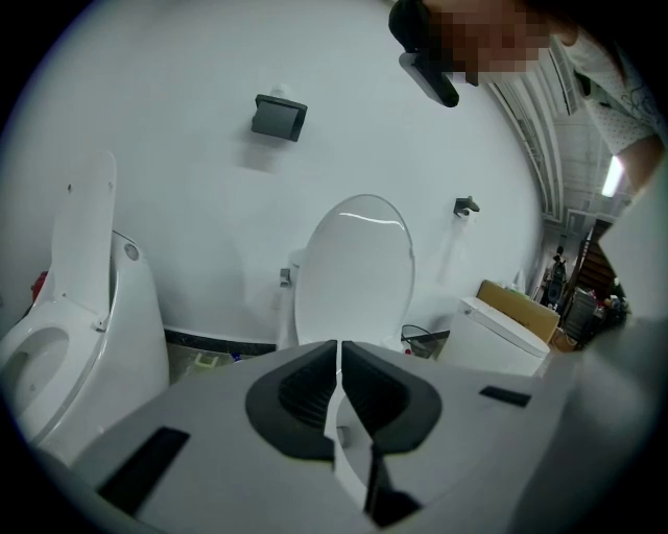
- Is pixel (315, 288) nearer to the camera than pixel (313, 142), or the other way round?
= pixel (315, 288)
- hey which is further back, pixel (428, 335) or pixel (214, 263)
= pixel (428, 335)
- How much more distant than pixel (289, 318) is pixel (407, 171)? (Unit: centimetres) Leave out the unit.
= 29.6
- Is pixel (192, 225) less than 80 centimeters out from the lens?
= yes
